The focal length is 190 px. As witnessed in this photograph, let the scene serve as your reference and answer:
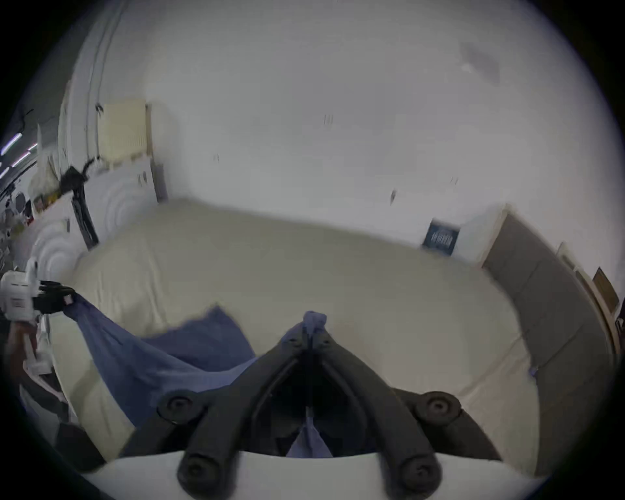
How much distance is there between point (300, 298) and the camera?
0.485 meters

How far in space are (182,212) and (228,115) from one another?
600mm

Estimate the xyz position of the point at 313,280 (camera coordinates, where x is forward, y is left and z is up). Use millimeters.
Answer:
(556, -2, -90)

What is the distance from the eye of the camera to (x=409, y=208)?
30.28 inches

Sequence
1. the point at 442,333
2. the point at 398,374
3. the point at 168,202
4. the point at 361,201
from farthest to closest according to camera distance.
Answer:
the point at 168,202 → the point at 361,201 → the point at 442,333 → the point at 398,374

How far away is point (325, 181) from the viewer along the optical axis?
32.05 inches

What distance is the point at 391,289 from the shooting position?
545mm

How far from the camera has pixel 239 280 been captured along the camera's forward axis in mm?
516

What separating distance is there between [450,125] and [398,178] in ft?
1.158

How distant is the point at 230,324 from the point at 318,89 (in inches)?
36.03

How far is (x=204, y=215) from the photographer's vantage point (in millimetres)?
881

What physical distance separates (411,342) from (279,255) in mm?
499

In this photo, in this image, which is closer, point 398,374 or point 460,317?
point 398,374

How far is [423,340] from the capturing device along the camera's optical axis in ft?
1.245

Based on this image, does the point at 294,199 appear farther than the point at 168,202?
No

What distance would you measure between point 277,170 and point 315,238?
39.8 cm

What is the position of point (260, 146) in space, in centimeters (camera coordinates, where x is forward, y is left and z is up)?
(80.2, 25.9, 51.7)

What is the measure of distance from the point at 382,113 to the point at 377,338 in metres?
0.807

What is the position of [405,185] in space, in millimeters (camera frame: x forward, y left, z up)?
(723, -414, 288)

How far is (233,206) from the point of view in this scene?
1024 millimetres

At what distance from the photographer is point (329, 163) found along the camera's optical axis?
768 millimetres

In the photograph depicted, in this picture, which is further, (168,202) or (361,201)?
(168,202)

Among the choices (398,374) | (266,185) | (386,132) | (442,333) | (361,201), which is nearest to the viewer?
(398,374)
